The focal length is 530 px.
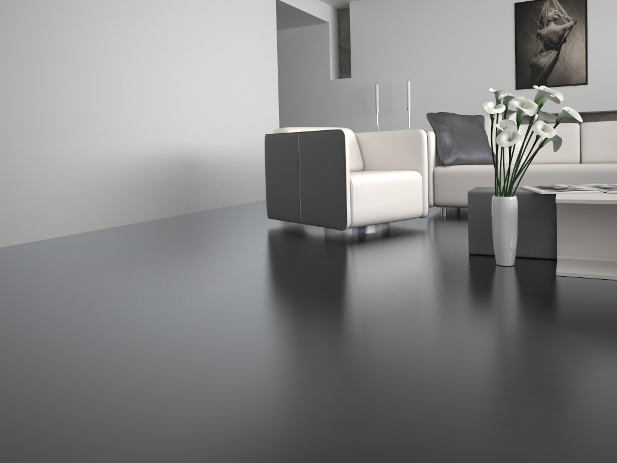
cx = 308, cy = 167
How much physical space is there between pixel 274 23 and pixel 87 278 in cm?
427

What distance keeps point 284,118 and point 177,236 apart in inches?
173

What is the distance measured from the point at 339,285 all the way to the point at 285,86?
578 centimetres

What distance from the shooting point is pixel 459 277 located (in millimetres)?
2189

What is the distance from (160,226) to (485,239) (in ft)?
7.81

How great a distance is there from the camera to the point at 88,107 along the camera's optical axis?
377 cm

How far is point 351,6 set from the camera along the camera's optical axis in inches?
280

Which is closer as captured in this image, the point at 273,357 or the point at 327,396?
the point at 327,396

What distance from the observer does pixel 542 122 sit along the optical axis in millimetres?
2114

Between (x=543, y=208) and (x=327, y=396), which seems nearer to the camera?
(x=327, y=396)

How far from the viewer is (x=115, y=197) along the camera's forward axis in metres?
3.98

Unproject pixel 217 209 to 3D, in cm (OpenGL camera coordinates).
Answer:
(-85, -39, -497)

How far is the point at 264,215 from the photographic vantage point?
14.5 ft

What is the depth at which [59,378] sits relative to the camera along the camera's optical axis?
1.30 m

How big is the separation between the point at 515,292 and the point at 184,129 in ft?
11.1

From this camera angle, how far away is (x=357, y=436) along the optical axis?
3.30 ft

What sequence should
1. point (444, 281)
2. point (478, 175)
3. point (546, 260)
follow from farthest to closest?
point (478, 175) → point (546, 260) → point (444, 281)

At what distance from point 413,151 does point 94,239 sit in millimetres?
2187

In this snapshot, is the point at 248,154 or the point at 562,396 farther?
the point at 248,154

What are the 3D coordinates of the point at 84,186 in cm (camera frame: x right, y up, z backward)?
(-158, -13, -374)

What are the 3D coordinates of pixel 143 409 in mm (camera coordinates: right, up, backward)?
(-353, -517, -1137)

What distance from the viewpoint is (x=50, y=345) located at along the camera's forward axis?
5.02ft

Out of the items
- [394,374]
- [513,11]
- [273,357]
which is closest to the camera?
[394,374]
